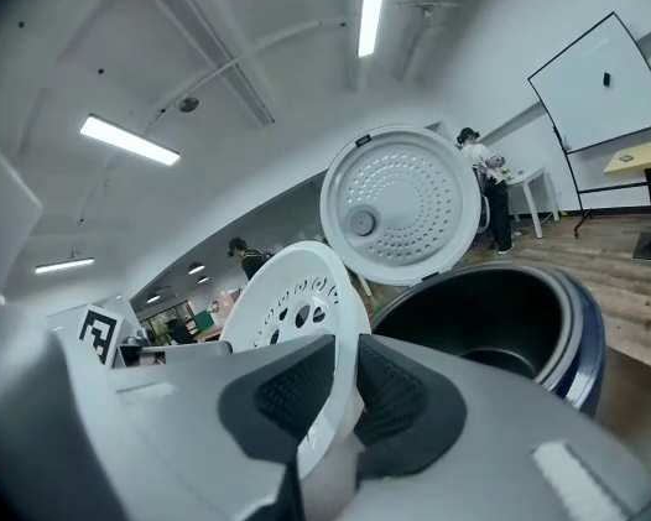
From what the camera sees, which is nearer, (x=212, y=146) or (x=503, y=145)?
(x=503, y=145)

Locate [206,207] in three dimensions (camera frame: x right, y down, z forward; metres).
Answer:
(-2.246, -0.947, 3.150)

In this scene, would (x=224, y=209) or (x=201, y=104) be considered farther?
(x=224, y=209)

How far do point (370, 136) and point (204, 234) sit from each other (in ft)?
12.418

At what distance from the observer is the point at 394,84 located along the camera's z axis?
2.330 metres

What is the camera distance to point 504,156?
5.695 ft

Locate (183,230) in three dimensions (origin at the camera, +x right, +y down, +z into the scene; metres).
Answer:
(-2.843, -0.539, 3.301)

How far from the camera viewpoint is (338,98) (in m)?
2.535

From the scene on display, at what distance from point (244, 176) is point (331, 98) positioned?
2027 mm

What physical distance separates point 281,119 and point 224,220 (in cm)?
204.0

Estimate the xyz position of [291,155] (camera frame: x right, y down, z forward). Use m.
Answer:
(-0.597, -1.726, 2.819)

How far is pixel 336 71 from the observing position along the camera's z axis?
2.042m

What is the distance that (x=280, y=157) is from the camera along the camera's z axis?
9.345 feet

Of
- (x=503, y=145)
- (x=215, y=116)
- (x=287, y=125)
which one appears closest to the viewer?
(x=503, y=145)

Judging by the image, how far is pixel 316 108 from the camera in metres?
2.619

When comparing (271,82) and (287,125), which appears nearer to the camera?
(271,82)

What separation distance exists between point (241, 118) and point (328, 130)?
1.445 m

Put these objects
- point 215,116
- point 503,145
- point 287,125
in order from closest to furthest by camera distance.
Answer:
point 503,145 → point 215,116 → point 287,125

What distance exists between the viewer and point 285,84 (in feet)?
6.753

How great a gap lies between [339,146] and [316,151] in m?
0.392

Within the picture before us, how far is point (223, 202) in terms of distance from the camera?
10.143 ft

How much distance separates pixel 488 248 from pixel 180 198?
535.4 cm

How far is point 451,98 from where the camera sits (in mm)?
1891
